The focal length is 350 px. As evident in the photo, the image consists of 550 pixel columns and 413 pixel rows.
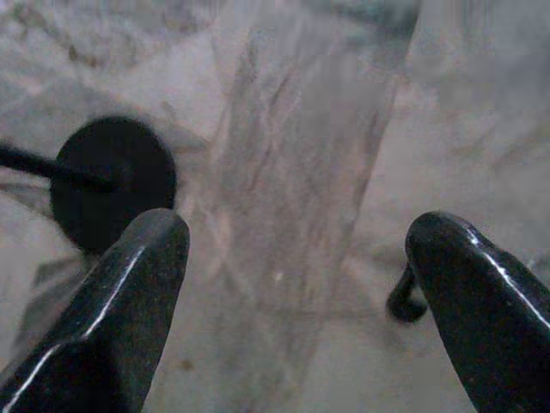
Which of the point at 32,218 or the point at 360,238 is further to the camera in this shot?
the point at 32,218

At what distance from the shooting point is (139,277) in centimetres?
6.8

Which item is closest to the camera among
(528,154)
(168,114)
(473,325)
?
(473,325)

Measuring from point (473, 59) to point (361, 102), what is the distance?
0.210 m

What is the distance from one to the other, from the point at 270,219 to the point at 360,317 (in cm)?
24.5

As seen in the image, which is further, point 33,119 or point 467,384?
point 33,119

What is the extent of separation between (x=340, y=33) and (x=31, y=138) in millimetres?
710

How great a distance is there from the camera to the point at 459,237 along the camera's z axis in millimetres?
81

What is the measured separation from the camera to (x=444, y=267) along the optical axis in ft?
0.274

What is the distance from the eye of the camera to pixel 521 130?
1.957 ft

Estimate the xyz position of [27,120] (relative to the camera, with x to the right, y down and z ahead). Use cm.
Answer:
(-56.8, -19.5, 78.4)

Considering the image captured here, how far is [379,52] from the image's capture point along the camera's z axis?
0.647 m

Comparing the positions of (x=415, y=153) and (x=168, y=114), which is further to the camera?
(x=168, y=114)

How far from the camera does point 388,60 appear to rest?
0.644 meters

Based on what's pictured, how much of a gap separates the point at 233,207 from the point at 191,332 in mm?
259

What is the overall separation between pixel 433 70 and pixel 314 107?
0.224 m

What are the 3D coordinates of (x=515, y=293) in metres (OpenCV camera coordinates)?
(0.044, 0.016, 0.064)

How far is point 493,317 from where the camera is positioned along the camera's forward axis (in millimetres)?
67

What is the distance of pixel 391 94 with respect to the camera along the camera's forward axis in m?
0.640

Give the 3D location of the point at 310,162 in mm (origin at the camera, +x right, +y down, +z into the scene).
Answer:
(62, -84, 660)

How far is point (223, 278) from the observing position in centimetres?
67.8

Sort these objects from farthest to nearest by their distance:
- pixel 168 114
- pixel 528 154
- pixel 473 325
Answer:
pixel 168 114 → pixel 528 154 → pixel 473 325
